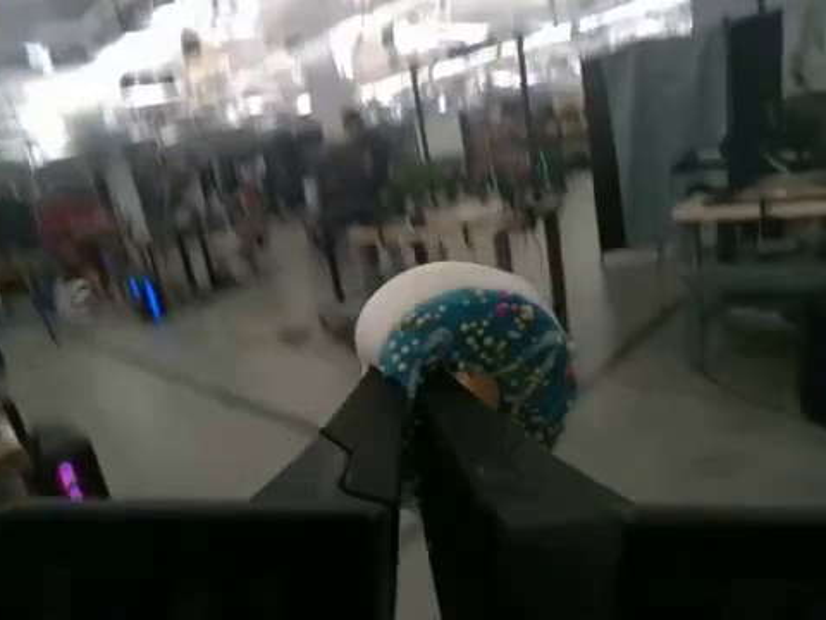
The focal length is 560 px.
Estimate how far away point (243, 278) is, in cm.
548.0
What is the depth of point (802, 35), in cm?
289.6
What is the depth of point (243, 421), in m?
3.560
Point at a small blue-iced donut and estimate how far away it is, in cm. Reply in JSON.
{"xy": [455, 317], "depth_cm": 9.7}
